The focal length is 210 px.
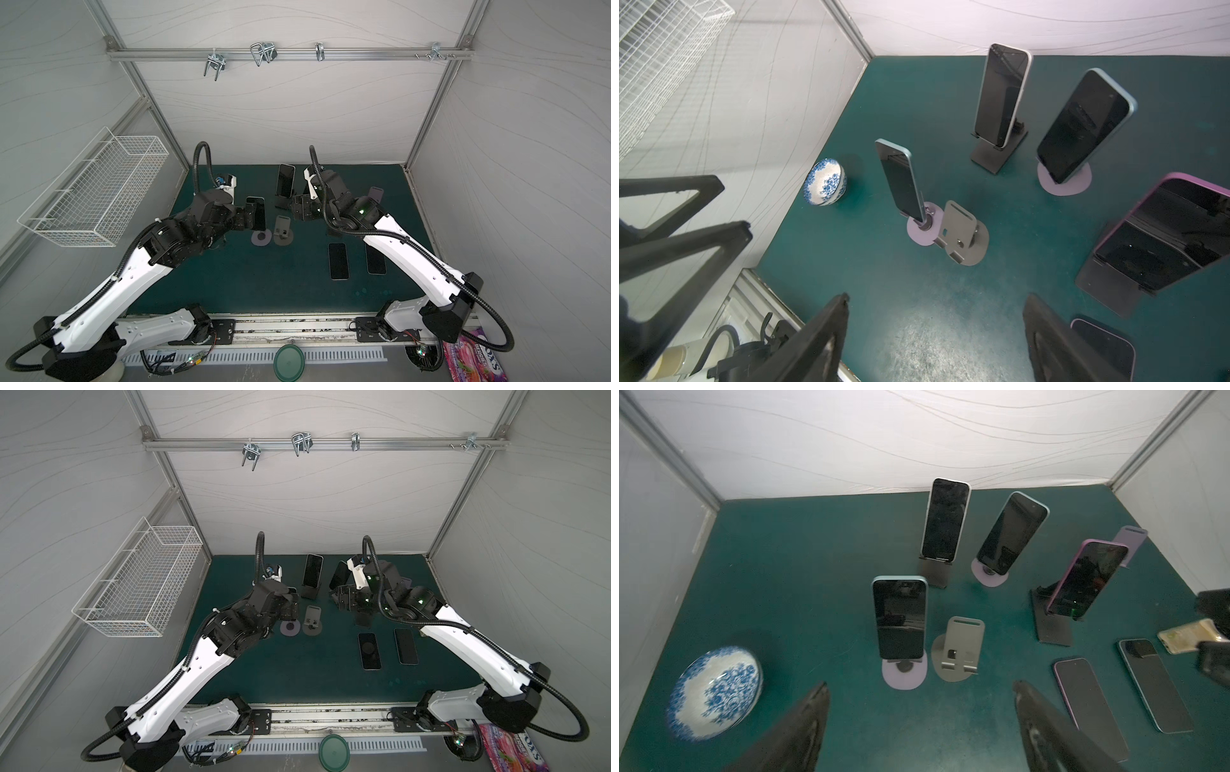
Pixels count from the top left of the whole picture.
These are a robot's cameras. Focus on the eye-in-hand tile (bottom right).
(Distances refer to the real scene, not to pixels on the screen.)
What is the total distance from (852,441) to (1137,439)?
0.775 metres

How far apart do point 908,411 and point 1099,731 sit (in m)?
0.672

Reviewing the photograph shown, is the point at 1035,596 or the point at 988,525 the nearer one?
the point at 1035,596

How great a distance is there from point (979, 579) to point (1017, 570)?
0.101 m

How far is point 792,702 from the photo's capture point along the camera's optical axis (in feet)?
1.177

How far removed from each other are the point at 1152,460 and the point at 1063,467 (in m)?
0.243

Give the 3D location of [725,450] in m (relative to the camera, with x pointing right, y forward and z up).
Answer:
(-0.440, 0.483, 0.259)

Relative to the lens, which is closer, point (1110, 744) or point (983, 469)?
point (1110, 744)

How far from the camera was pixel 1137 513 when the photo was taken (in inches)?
26.17

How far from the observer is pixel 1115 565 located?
34.5 centimetres

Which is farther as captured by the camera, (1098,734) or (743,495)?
(743,495)

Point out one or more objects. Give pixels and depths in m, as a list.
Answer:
- empty grey stand (964, 635): 0.340 m
- dark stand (933, 575): 0.487 m
- purple phone (1089, 578): 0.364 m
- green mat (817, 588): 0.463 m
- blue-edged phone (900, 617): 0.298 m
- blue-and-white bowl (715, 694): 0.344 m

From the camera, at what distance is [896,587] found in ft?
0.892

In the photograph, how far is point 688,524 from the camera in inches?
19.29

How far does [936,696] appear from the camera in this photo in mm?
375

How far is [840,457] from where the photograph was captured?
529mm

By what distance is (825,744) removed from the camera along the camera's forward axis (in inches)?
13.19

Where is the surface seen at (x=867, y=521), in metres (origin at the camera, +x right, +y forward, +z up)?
(-0.138, 0.561, 0.124)
